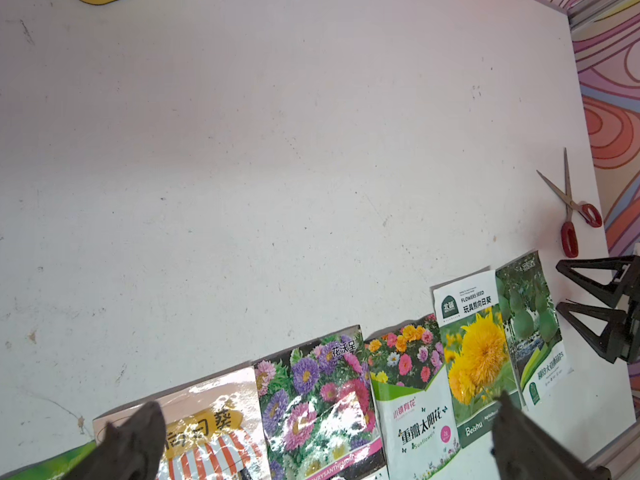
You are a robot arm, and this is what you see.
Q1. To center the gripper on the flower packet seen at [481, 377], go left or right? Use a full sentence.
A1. Horizontally, the flower packet seen at [481, 377] is offset from the gripper to the right.

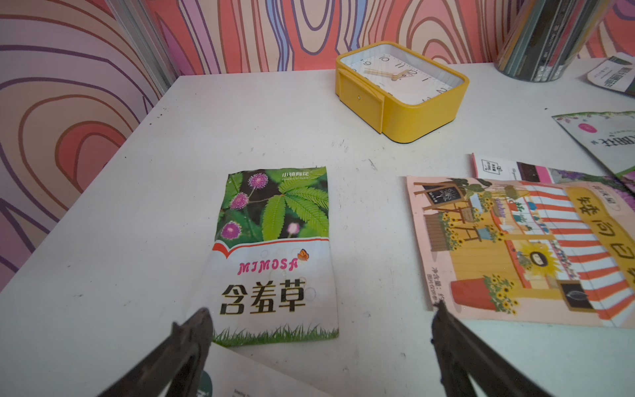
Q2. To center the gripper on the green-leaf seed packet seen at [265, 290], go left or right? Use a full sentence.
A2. Horizontally, the green-leaf seed packet seen at [265, 290] is offset from the gripper to the left.

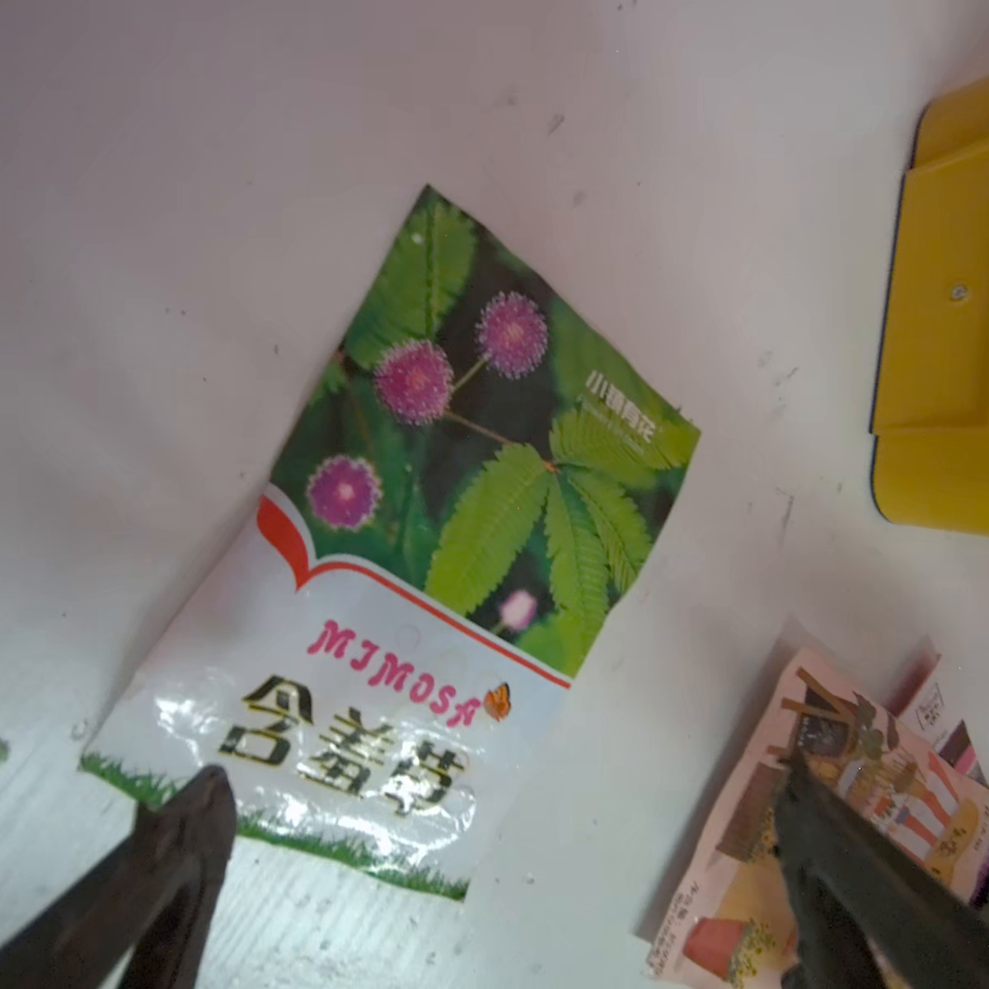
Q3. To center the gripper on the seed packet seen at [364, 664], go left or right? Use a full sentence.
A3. Horizontally, the seed packet seen at [364, 664] is offset from the gripper to the left.

